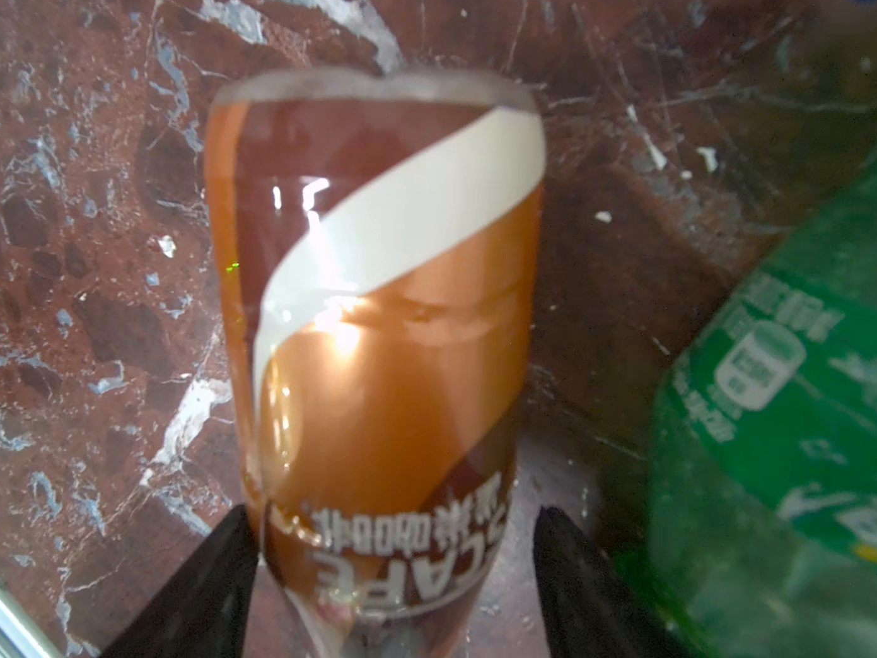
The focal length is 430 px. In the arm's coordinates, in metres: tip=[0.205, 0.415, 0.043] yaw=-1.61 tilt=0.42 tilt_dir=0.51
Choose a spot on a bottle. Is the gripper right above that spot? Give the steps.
Bottle: pixel (828, 540)
Where the gripper would land: (386, 526)
Offset right in the picture ~ 0.069 m
Offset up in the picture ~ 0.020 m (measured parallel to the ground, though from here the point appears below the landing spot)
Picture right, in the arm's axes = (cos(yaw), sin(yaw)) = (cos(-1.61), sin(-1.61)) = (-0.039, -0.999)
Picture up, in the arm's axes = (-sin(yaw), cos(yaw)) = (0.999, -0.039)
Move = offset right * picture right + offset up * picture up = 0.069 * (-0.039, -0.999) + 0.020 * (0.999, -0.039) = (0.017, -0.070) m
Target = tip + move = (0.205, 0.415) + (0.017, -0.070) = (0.222, 0.345) m
Length of the move = sqrt(0.017**2 + (-0.070)**2) = 0.072 m
Lined up (within 0.02 m)? 0.072 >= 0.02, so no
